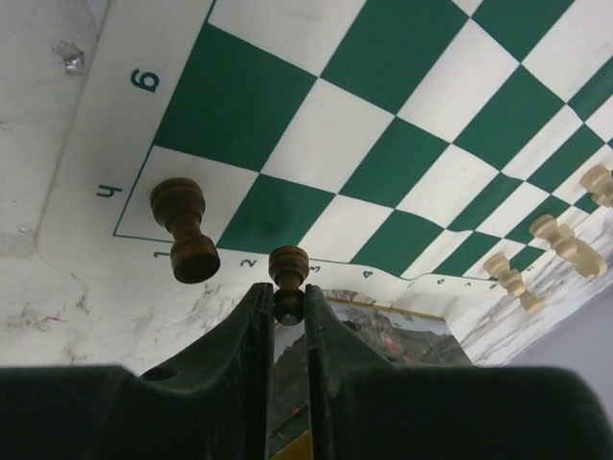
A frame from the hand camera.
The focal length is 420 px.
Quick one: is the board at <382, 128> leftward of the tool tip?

no

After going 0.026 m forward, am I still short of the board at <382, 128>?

yes

